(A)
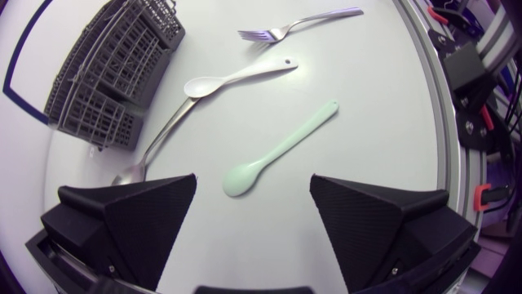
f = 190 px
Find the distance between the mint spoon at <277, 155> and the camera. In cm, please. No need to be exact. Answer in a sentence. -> The camera is separated from the mint spoon at <277, 155> by 17 cm.
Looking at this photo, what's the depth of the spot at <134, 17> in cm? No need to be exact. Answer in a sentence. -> Seen from the camera, the spot at <134, 17> lies at a depth of 15 cm.
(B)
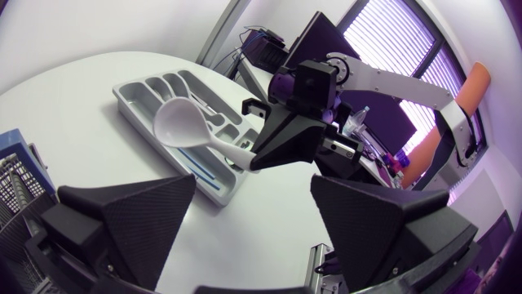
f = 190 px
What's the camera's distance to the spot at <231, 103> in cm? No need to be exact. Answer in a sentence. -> The camera is separated from the spot at <231, 103> by 67 cm.
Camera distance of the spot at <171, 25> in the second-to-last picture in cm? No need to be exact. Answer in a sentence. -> As far as I can tell, the spot at <171, 25> in the second-to-last picture is 22 cm from the camera.
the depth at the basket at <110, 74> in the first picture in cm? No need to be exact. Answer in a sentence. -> Seen from the camera, the basket at <110, 74> in the first picture lies at a depth of 15 cm.
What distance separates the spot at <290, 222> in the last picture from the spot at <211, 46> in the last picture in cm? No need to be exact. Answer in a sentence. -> The Euclidean distance from the spot at <290, 222> in the last picture to the spot at <211, 46> in the last picture measures 74 cm.
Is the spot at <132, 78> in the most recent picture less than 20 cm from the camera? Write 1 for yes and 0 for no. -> 0
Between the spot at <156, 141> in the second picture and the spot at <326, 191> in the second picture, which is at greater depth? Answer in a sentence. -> Between the spot at <156, 141> in the second picture and the spot at <326, 191> in the second picture, the more distant from the lens is the spot at <156, 141> in the second picture.
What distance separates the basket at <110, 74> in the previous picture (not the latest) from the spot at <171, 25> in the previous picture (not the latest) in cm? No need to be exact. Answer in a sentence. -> From the basket at <110, 74> in the previous picture (not the latest) to the spot at <171, 25> in the previous picture (not the latest) it is 12 cm.
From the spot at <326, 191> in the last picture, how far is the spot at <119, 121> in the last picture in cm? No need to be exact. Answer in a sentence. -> The 3D distance between the spot at <326, 191> in the last picture and the spot at <119, 121> in the last picture comes to 43 cm.
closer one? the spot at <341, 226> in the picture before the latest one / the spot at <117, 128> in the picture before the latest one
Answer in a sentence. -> From the camera's viewpoint, the closer of the spot at <341, 226> in the picture before the latest one and the spot at <117, 128> in the picture before the latest one is the spot at <341, 226> in the picture before the latest one.
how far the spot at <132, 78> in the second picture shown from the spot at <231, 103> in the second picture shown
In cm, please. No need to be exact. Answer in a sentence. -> The vector from the spot at <132, 78> in the second picture shown to the spot at <231, 103> in the second picture shown has a length of 36 cm.
